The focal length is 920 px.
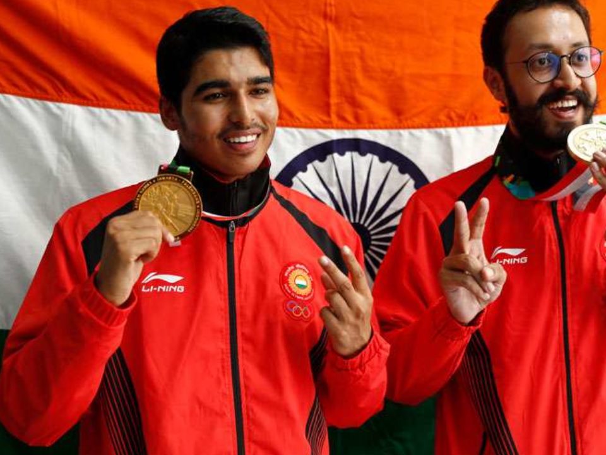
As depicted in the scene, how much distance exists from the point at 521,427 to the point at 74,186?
1589 mm

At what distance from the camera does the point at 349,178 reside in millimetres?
3178

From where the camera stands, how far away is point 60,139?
9.82ft

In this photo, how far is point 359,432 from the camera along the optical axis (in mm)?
3091

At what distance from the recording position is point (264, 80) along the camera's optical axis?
2374 millimetres

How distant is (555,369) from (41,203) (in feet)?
5.46

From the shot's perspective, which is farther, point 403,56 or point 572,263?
point 403,56

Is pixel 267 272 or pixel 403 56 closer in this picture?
pixel 267 272

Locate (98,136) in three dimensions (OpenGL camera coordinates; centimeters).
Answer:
(-67, 30, -302)

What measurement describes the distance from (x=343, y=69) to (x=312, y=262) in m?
0.99

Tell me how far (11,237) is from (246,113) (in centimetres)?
105

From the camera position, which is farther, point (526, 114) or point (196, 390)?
point (526, 114)

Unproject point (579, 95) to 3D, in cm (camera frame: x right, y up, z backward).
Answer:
(77, 37, -253)

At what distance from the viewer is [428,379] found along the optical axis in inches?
95.0

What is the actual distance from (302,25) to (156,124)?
0.60 meters

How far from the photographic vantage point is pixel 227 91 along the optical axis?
2345 millimetres

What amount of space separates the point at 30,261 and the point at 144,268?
815 millimetres

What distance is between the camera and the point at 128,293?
202 centimetres

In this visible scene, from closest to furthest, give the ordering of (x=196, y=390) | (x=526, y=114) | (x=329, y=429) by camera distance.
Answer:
1. (x=196, y=390)
2. (x=526, y=114)
3. (x=329, y=429)

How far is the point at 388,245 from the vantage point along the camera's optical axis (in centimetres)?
318

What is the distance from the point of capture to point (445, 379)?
243cm

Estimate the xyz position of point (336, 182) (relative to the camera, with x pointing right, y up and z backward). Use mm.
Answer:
(117, 154, -3174)

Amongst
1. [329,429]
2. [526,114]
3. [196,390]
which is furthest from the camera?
[329,429]
